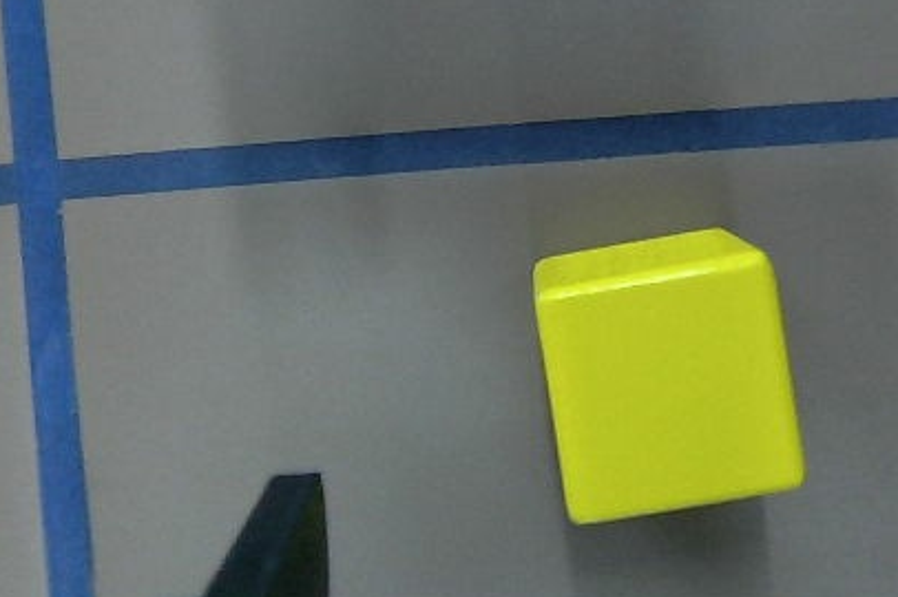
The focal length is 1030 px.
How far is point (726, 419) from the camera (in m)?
0.21
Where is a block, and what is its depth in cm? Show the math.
Pixel: (662, 328)
Edge pixels: (550, 392), (786, 354)
Apparent span = √((786 − 550)² + (392 − 354)²) = 239 px
Real span ≈ 4.9 cm
Depth = focal length × real span ÷ apparent span = 1030 × 4.9 ÷ 239 = 21.1 cm
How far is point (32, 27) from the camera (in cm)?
25.3
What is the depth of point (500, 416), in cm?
25.8
